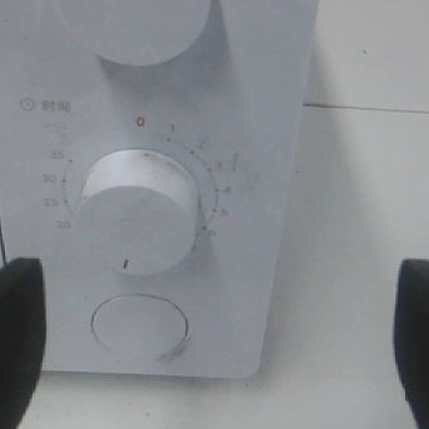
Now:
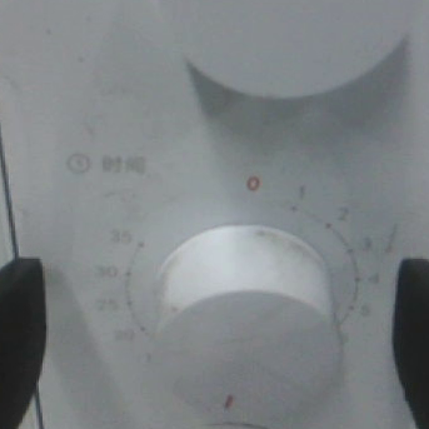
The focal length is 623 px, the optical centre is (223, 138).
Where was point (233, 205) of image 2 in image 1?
[128, 136]
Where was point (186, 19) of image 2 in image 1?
[78, 17]
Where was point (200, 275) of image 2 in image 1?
[102, 177]
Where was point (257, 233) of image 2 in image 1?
[143, 154]
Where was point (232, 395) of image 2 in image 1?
[127, 259]
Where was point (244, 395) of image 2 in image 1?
[134, 259]
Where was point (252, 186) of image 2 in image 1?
[139, 124]
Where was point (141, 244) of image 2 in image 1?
[71, 160]
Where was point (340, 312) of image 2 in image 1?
[206, 212]
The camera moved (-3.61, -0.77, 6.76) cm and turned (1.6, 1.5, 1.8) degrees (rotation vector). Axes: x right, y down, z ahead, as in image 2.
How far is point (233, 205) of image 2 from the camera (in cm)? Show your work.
Match in image 1: (128, 136)
Lens distortion: small
Corrected for the turn = (128, 136) rotated by (-1.6, -1.5, -1.8) degrees = (111, 157)
Parallax in x = 111 - 233 = -122 px
Pixels from centre = 111 - 223 = -112 px
Depth = (focal length × move right - pixels from centre × move ahead) / parallax = (623 × (-3.61) - (-112) × 6.76) / (-122) = (-2249.03 - (-757.12)) / (-122) = -1491.91 / (-122) = 12.2 cm
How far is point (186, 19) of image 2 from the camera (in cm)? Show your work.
Match in image 1: (78, 17)
Lens distortion: small
Corrected for the turn = (78, 17) rotated by (-1.6, -1.5, -1.8) degrees = (58, 39)
Parallax in x = 58 - 186 = -128 px
Pixels from centre = 58 - 223 = -165 px
Depth = (focal length × move right - pixels from centre × move ahead) / parallax = (623 × (-3.61) - (-165) × 6.76) / (-128) = (-2249.03 - (-1115.4)) / (-128) = -1133.63 / (-128) = 8.9 cm
